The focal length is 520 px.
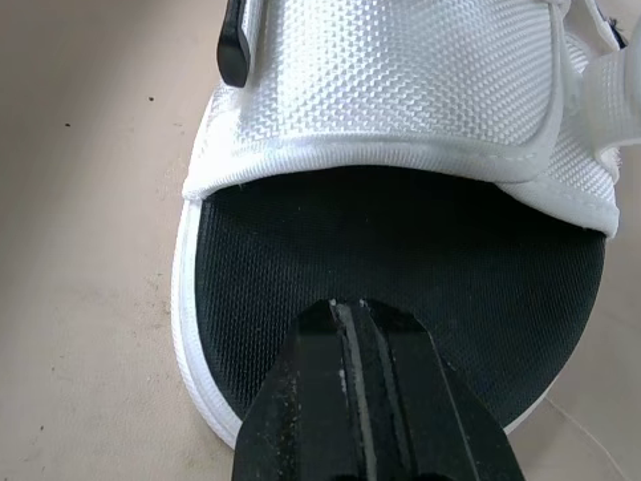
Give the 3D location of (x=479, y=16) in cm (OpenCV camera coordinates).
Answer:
(3.2, -4.5, 10.7)

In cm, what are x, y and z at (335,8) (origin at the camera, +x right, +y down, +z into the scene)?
(0.3, -4.2, 9.7)

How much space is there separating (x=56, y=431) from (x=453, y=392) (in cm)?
7.0

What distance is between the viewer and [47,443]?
8.8 centimetres

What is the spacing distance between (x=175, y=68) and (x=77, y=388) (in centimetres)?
8.6

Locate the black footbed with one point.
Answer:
(410,237)

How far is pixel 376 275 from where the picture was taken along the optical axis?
10.9cm

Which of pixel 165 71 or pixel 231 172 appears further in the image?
pixel 165 71

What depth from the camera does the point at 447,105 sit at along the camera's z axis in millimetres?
97

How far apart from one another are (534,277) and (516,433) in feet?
0.119

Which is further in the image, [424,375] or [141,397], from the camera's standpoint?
[141,397]

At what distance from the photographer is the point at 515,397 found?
0.112 meters

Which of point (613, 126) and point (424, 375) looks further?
point (613, 126)

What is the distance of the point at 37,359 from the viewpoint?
95 mm

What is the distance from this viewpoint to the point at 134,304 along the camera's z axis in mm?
103

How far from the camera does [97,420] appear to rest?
0.302ft

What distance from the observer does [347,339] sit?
73 millimetres
